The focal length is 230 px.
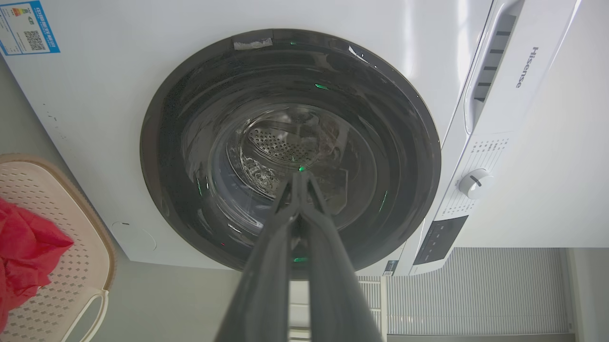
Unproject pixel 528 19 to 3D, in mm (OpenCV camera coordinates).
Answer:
(299, -192, 291)

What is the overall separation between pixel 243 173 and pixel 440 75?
14.85 inches

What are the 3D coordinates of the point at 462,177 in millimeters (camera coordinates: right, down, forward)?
(304, 29, 440)

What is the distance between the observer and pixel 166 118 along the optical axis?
1.123 ft

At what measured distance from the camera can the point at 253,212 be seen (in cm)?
51.1

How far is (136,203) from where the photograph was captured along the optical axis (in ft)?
1.60

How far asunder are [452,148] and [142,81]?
0.52 m

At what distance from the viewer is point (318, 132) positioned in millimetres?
406

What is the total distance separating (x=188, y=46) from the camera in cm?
32.0

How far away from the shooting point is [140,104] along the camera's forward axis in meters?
0.37

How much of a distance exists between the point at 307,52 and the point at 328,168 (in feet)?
0.74

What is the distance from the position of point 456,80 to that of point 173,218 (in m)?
0.53

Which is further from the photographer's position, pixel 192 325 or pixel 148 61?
pixel 192 325

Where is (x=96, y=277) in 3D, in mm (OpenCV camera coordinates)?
(-388, 215, 416)

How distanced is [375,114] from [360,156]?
87 mm

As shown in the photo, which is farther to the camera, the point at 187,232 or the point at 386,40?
the point at 187,232

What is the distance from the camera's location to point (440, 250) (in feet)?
1.90

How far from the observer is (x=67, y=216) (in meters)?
0.37

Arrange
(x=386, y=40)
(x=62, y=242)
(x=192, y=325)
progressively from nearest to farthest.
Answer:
(x=386, y=40)
(x=62, y=242)
(x=192, y=325)

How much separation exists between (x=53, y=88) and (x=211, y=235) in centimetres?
37.6

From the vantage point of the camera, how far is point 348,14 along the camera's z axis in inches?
11.37

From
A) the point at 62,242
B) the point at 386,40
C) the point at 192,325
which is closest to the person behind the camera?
the point at 386,40
